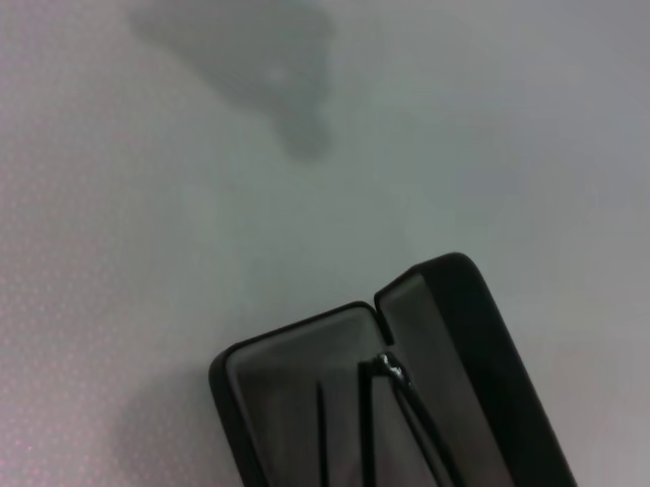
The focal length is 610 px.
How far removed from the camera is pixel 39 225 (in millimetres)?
189

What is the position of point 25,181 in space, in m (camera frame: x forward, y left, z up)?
(0.191, 0.094, 0.020)

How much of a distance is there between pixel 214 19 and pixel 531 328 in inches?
7.86

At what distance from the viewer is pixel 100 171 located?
0.204 meters

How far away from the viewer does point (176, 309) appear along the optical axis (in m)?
0.204

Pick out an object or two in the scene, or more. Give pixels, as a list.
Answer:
- glasses (391, 374)
- open case (477, 336)

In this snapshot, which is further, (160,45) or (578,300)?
(578,300)

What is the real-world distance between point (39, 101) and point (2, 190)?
33mm

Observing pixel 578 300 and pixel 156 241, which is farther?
pixel 578 300

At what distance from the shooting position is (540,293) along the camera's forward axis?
30.9 cm

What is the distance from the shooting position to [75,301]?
0.188 metres

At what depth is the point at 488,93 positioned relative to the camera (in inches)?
12.91

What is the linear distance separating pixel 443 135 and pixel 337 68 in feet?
0.205

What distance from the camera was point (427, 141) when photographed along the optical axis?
29.3 centimetres

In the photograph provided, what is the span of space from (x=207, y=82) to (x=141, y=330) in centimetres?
9.9

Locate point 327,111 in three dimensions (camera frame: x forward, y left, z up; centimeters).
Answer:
(26.5, 0.2, 5.8)

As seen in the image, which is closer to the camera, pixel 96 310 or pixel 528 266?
pixel 96 310

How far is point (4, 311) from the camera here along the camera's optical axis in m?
0.177
